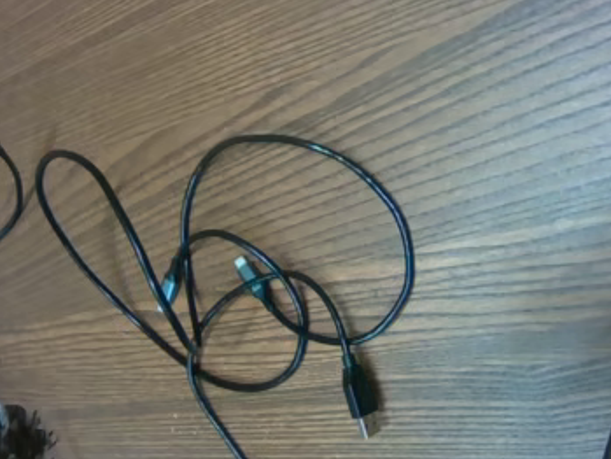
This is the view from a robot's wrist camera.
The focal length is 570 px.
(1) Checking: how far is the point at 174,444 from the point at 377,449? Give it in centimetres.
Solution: They're about 16.0 cm apart.
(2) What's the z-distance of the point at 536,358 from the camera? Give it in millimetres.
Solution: Looks like 299 mm.
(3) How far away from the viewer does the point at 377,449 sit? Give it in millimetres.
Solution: I'd estimate 344 mm.
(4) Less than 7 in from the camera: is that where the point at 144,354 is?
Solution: No.
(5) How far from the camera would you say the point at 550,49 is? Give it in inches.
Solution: Looks like 11.5 in.
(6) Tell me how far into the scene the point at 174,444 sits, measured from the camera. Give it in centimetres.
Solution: Approximately 41.8 cm.
